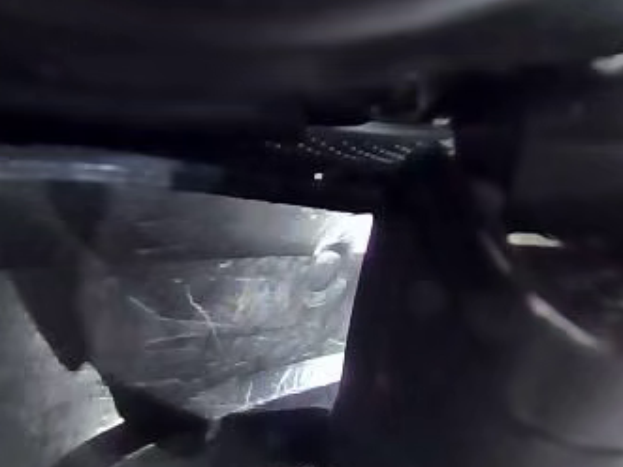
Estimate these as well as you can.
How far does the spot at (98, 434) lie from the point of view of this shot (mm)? 89 millimeters.
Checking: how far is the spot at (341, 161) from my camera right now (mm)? 83 millimeters.
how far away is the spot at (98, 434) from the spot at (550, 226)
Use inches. 3 inches.
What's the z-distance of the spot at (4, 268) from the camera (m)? 0.08 meters.
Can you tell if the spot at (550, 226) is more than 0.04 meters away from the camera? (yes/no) Yes.
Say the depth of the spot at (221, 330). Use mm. 93 millimeters.
